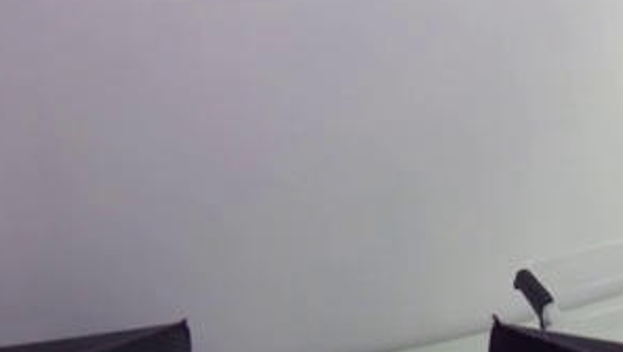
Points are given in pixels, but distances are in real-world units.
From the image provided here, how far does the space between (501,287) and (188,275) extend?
541 millimetres

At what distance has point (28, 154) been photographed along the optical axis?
2.729ft

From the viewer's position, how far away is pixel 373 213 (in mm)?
762

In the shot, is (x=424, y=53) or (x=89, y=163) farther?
(x=89, y=163)

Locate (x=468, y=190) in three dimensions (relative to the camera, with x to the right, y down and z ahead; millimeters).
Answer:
(253, 22, 743)

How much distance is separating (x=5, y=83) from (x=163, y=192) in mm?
445

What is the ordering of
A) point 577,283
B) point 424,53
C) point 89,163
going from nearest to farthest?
1. point 577,283
2. point 424,53
3. point 89,163

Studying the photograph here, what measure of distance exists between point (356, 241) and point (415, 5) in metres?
0.401

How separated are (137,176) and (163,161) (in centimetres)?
5.6

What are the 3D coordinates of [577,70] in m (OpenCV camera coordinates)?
(0.448, -0.187, 0.708)

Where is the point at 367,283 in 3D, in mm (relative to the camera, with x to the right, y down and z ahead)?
(92, 177, 769)

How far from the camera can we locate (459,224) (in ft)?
2.449

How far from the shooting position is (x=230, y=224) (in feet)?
2.592

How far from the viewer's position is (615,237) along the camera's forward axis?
710mm

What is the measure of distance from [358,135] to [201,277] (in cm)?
36.1

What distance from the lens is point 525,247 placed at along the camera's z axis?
73.4cm

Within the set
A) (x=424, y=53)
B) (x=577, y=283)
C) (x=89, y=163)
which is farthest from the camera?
(x=89, y=163)

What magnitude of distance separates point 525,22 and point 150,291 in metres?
0.806

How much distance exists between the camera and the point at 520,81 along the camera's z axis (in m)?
0.722

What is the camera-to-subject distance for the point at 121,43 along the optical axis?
796 millimetres

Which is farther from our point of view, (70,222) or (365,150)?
(70,222)

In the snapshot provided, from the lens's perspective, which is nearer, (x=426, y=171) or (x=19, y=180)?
(x=426, y=171)

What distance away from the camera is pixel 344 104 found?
2.488ft
